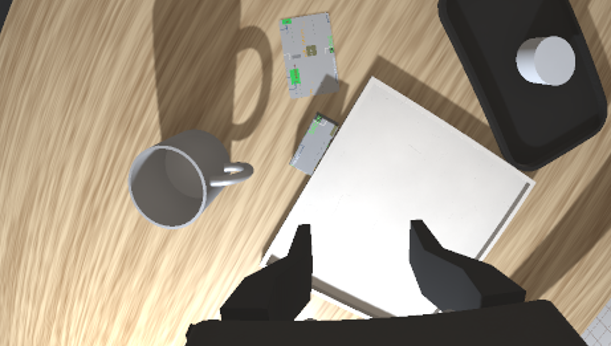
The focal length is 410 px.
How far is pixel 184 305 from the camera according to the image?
1.709 ft

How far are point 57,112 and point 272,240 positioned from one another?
1.056 ft

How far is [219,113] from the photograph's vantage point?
1.477 ft

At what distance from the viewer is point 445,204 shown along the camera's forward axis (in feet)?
1.49

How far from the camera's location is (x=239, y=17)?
16.59 inches

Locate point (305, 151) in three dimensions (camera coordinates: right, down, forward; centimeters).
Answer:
(0.0, -2.2, 42.8)

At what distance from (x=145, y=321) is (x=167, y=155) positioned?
9.86 inches

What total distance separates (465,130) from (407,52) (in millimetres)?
109

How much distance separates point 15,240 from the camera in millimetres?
525

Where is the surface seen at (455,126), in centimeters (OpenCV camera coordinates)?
(16.5, -5.1, 43.3)

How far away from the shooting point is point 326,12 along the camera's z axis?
0.41 m

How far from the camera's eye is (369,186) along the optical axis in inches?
17.93

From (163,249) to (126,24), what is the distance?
0.910 ft

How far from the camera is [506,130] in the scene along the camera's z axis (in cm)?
42.6
